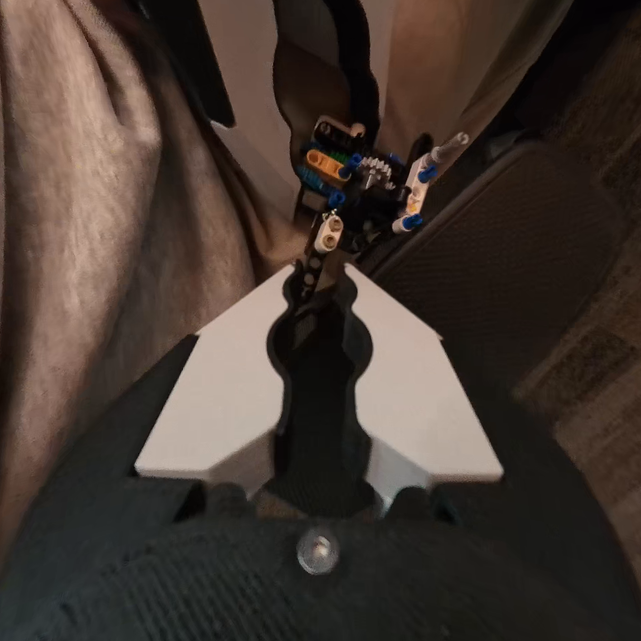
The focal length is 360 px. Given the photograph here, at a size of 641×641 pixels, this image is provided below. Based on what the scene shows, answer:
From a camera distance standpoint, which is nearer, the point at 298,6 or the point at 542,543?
the point at 542,543

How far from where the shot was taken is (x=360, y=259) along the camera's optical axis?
7.01 inches

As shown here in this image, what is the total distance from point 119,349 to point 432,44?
0.672ft

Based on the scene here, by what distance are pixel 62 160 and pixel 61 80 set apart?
26 mm

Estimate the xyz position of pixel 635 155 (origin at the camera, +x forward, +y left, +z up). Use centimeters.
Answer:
(74.5, -66.2, 35.0)

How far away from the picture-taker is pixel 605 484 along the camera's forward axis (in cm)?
111.1

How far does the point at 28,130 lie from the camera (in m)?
0.114

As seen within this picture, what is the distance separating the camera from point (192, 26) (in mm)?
93

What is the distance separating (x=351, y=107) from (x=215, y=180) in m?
0.075

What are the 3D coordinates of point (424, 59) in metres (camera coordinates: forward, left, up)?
(0.180, -0.053, 0.135)

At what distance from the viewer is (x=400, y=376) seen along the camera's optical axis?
0.084 meters

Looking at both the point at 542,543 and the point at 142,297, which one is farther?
the point at 142,297

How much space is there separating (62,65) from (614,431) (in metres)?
1.340

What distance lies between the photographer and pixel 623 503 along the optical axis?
1.137 meters

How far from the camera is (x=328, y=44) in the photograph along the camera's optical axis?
156 millimetres

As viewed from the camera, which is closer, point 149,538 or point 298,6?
point 149,538

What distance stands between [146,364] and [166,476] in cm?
9.8

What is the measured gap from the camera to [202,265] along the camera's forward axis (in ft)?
0.528

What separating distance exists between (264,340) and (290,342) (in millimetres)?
17

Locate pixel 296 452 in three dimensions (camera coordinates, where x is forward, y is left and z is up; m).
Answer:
(0.214, 0.014, -0.075)

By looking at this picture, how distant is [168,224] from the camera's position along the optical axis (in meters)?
0.148
